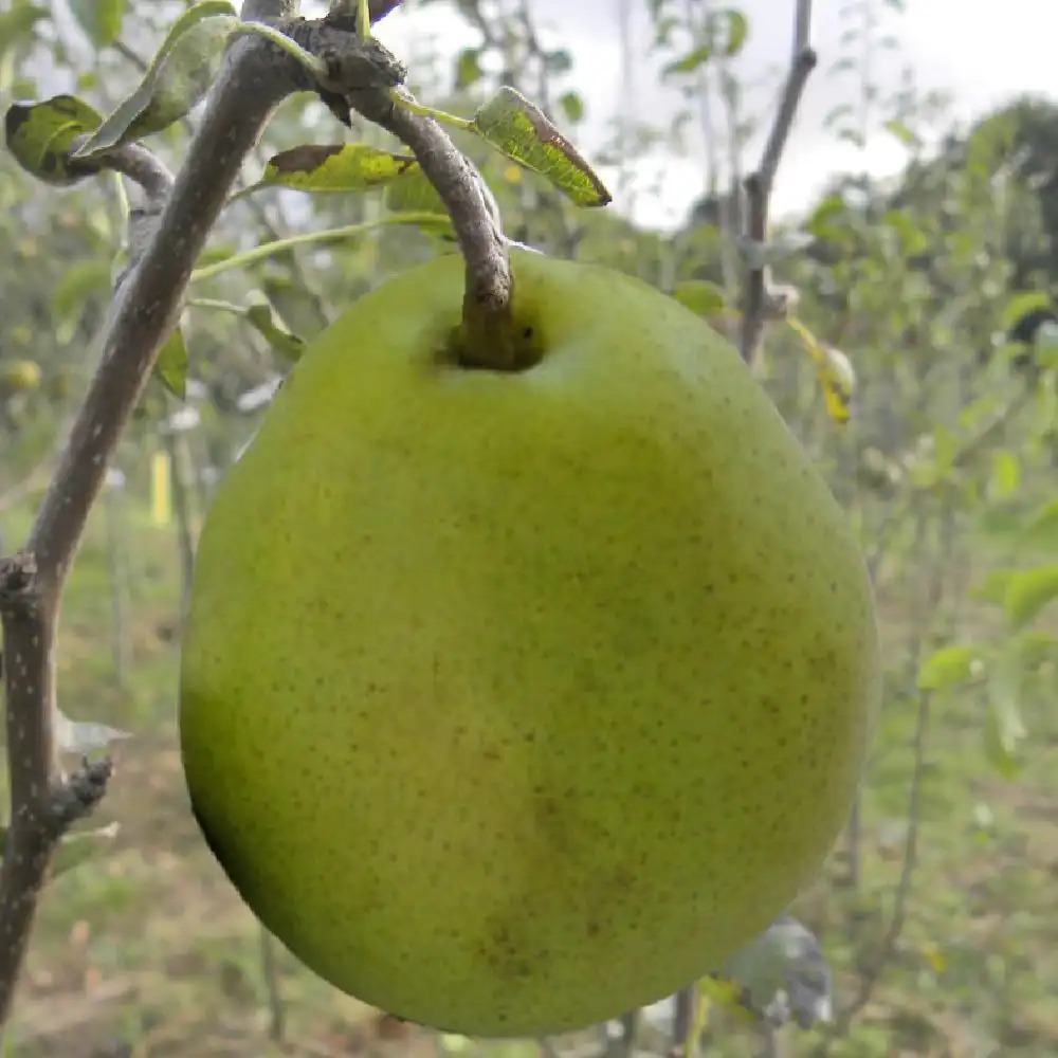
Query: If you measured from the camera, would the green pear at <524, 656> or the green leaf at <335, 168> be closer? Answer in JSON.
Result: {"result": "green pear"}
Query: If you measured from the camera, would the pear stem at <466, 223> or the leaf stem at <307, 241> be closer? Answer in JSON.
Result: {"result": "pear stem"}
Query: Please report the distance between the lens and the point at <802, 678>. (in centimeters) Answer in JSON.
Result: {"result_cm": 22.3}
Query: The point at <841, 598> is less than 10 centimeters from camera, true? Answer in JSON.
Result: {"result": false}
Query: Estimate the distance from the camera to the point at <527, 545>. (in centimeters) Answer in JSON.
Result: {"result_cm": 21.4}
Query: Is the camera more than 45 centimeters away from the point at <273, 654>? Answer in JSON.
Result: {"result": false}
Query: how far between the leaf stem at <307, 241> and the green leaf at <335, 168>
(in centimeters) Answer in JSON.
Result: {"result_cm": 2.8}
